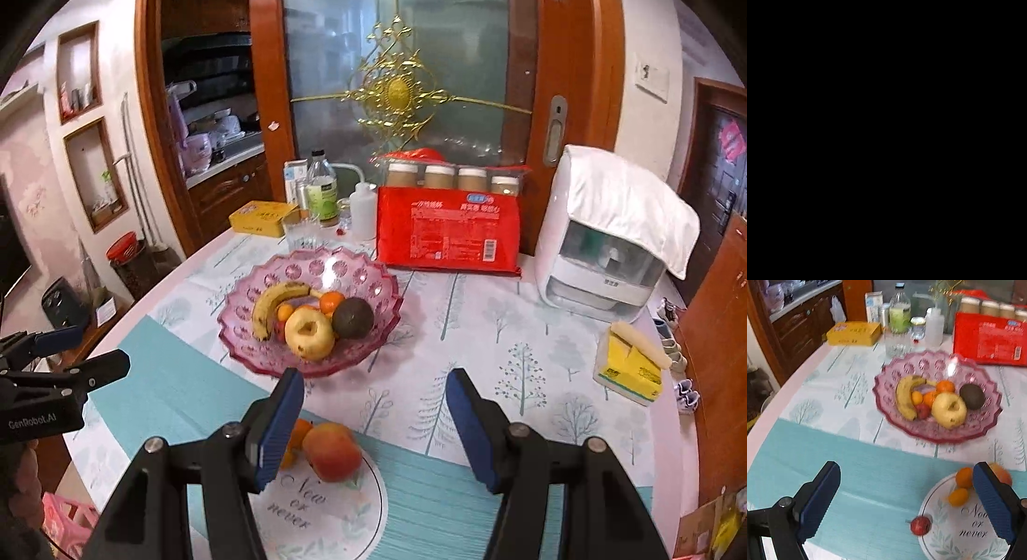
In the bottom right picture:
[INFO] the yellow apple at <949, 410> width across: 7.2 cm
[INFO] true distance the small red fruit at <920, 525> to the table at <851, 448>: 20.5 cm
